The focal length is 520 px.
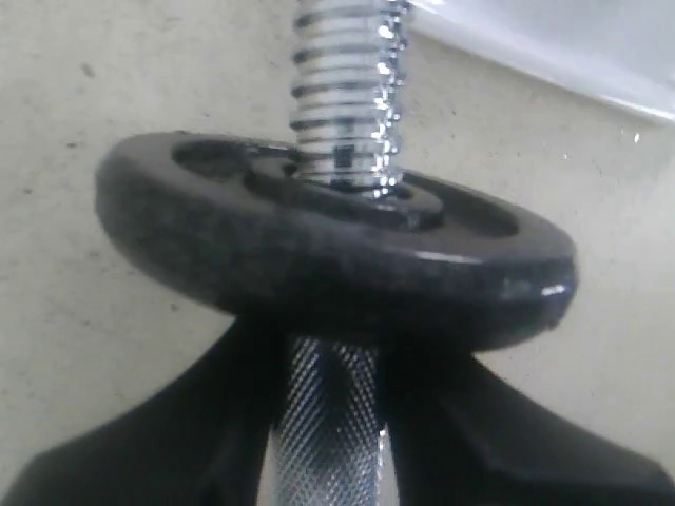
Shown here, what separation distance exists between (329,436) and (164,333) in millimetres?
66

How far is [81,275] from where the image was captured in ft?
0.439

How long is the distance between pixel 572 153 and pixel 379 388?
143 mm

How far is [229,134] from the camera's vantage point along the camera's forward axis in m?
0.142

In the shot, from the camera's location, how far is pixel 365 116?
0.304 feet

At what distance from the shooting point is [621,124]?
209mm

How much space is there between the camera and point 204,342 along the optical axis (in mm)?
149

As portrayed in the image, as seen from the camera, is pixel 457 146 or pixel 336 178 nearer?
pixel 336 178

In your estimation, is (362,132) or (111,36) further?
(111,36)

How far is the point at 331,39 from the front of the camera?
92 millimetres

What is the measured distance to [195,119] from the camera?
0.460ft

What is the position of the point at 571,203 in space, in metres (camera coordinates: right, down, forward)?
(0.092, -0.010, 0.204)

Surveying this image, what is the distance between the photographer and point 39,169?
126 millimetres

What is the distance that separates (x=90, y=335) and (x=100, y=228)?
2.8 cm

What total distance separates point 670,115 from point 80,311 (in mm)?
230

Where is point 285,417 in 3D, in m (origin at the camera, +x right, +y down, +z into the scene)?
(-0.010, 0.036, 0.100)

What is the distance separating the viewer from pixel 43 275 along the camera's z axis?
0.130m

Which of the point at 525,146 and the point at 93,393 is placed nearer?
the point at 93,393

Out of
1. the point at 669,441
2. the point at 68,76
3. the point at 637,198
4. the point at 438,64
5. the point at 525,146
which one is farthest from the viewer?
the point at 669,441

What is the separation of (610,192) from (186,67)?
170 mm

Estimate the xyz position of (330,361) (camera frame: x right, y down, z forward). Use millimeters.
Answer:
(-1, 24, 96)

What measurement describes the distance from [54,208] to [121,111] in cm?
2.9

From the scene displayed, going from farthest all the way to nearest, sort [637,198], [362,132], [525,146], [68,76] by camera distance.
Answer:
1. [637,198]
2. [525,146]
3. [68,76]
4. [362,132]
